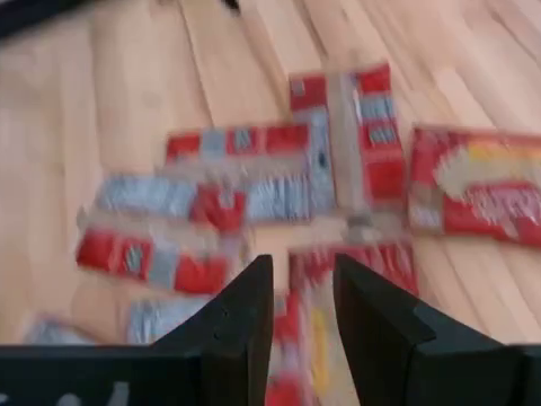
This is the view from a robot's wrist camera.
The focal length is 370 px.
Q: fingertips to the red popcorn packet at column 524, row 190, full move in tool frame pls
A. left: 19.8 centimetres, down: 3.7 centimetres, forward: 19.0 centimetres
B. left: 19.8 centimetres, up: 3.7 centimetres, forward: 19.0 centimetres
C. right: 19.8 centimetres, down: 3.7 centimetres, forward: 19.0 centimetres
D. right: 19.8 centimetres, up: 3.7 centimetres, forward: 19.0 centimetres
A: C
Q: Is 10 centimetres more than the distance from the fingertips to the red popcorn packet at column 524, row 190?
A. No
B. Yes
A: A
